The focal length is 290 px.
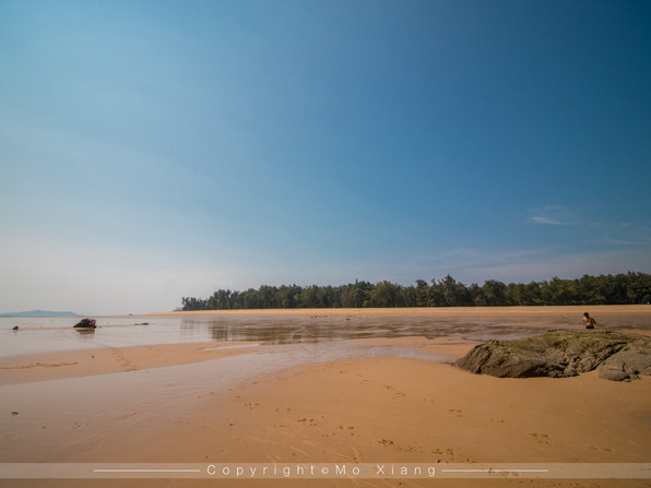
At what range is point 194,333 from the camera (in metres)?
32.7

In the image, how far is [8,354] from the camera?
53.7ft

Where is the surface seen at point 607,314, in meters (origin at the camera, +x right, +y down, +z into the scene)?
(43.79, 11.33, 45.96)

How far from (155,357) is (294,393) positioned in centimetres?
1110

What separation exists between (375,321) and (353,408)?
140 feet

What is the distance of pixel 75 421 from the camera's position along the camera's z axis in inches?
261

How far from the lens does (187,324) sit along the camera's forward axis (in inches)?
2059

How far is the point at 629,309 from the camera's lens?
5357 cm

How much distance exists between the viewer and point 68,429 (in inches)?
243

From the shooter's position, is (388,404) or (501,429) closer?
(501,429)

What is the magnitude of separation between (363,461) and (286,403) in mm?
3539

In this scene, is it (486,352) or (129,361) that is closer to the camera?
(486,352)

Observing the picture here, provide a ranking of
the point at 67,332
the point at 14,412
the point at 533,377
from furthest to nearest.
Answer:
the point at 67,332, the point at 533,377, the point at 14,412

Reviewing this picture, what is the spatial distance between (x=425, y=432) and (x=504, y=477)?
1.72 m

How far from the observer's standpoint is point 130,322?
64.7m

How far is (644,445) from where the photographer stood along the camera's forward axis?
17.3 ft

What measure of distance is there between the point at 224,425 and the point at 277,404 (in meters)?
1.72

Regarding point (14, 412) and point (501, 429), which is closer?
point (501, 429)

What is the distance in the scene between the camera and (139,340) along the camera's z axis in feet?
84.3

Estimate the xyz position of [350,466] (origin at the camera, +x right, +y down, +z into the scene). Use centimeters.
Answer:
(38, 361, 465)

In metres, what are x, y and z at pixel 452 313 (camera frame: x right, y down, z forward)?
(26.36, 14.95, 60.95)

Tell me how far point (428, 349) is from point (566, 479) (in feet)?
44.3

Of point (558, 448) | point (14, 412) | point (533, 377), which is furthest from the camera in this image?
point (533, 377)
